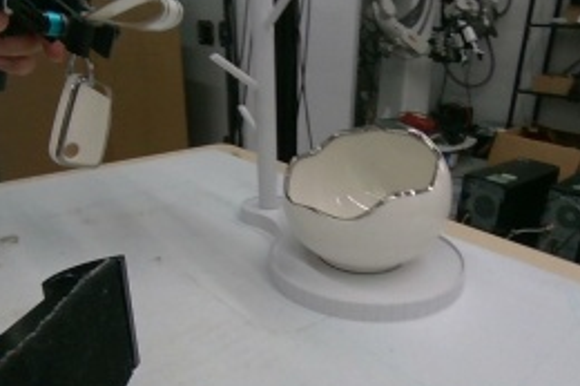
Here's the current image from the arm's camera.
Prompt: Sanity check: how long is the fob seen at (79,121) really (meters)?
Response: Approximately 0.067 metres.

